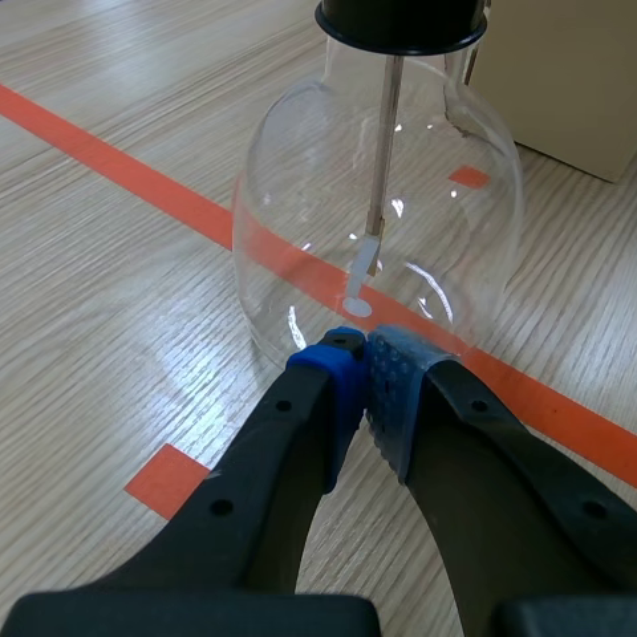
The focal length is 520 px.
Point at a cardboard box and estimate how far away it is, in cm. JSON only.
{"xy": [579, 73], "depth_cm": 25.5}
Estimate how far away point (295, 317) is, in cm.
17.1
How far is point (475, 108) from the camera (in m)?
0.135
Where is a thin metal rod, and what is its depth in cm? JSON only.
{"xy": [393, 63], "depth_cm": 11.5}
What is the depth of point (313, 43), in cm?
37.2
